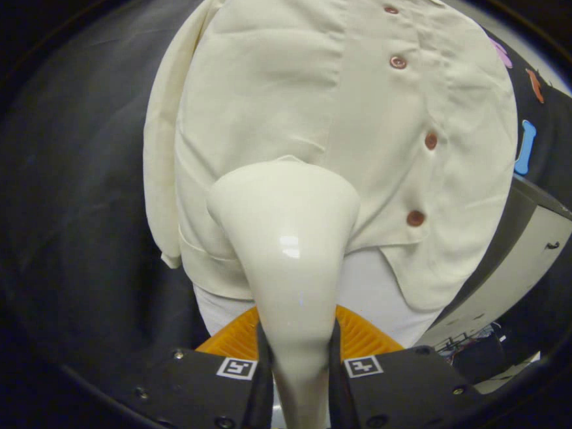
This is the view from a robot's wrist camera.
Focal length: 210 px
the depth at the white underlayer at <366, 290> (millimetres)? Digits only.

205

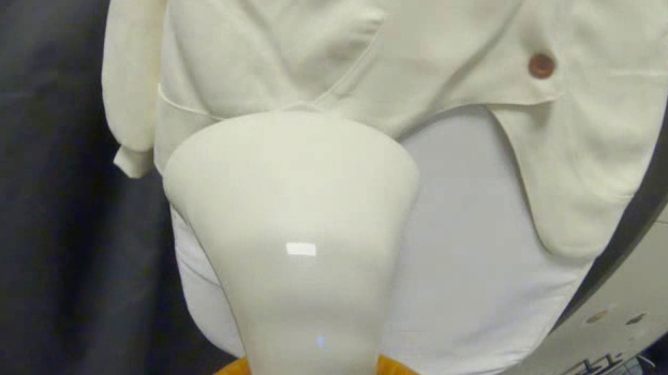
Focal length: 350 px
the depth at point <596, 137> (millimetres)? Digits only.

189

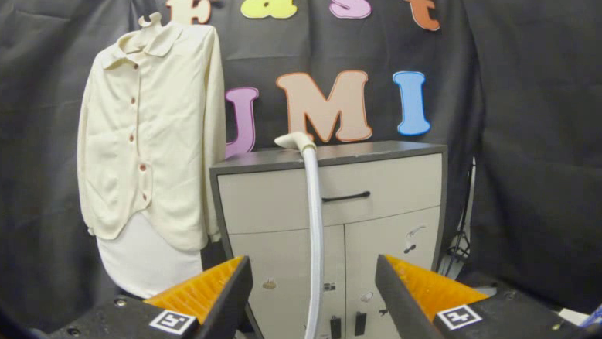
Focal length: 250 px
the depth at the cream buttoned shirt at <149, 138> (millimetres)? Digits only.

498

